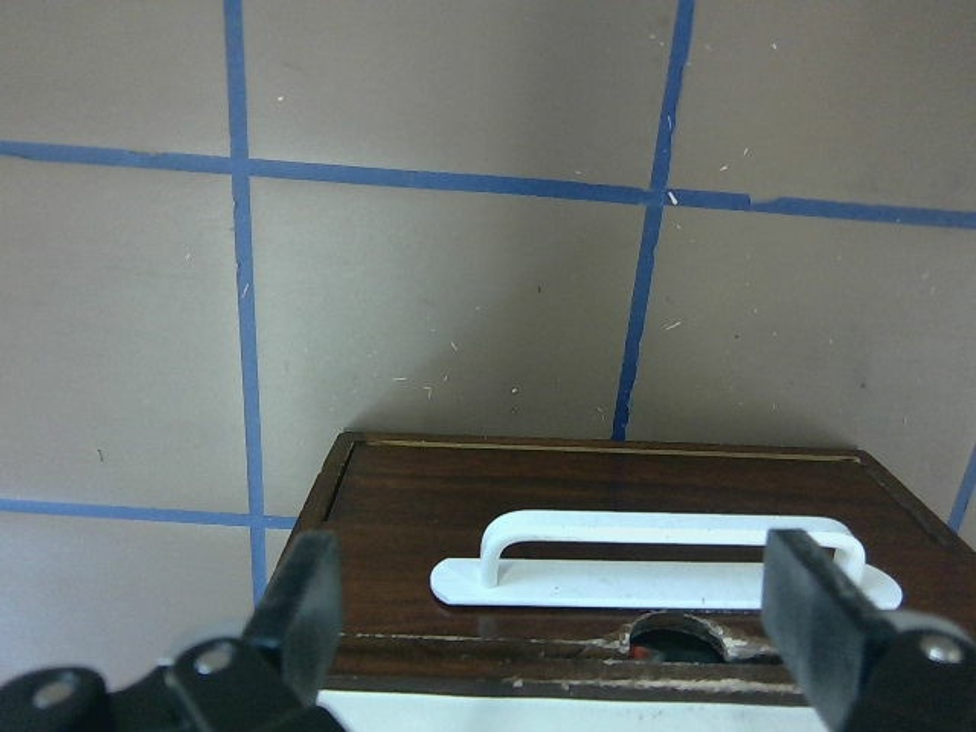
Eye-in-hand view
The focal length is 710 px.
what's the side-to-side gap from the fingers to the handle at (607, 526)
I'd say 0.031 m to the right.

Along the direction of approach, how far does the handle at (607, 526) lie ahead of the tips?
0.132 m from the fingertips.

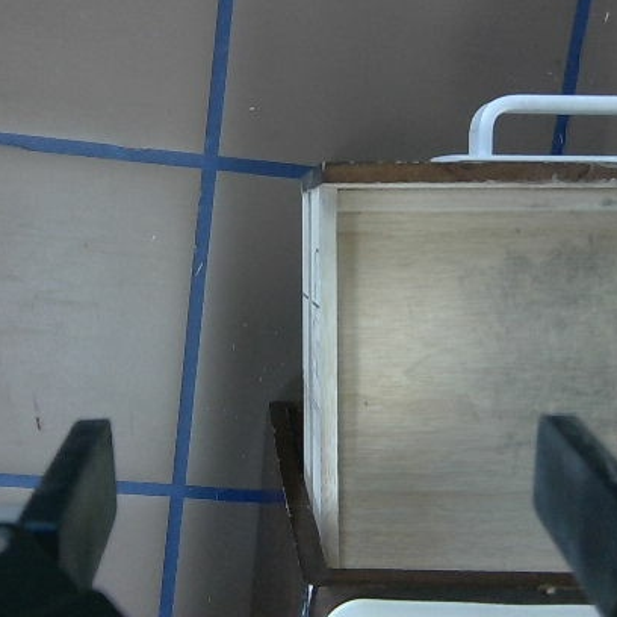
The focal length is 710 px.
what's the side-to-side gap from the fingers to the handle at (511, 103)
I'd say 0.099 m to the right.

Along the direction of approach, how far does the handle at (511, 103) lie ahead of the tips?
0.203 m from the fingertips.

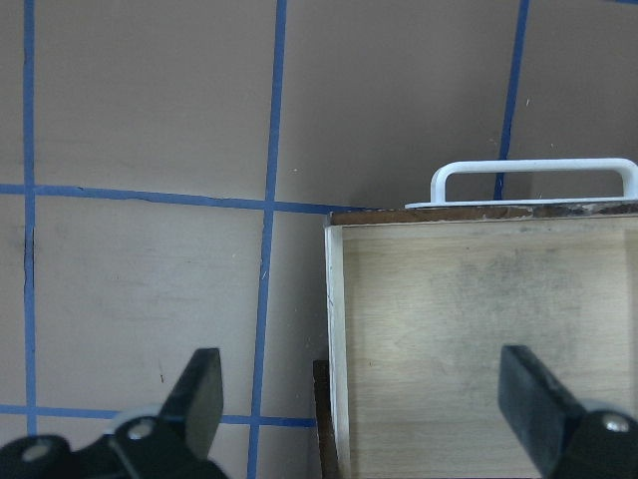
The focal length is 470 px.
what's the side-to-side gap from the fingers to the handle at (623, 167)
I'd say 0.211 m to the right.

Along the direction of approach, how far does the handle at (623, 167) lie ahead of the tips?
0.217 m from the fingertips.

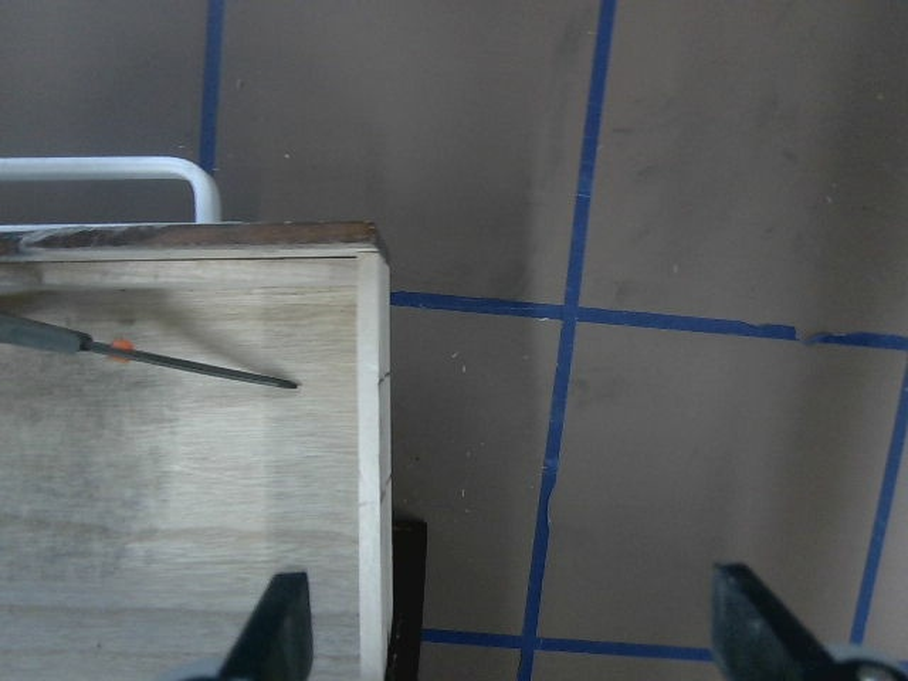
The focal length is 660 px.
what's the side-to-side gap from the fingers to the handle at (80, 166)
I'd say 0.177 m to the left.

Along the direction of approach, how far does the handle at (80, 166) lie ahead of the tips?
0.136 m from the fingertips.

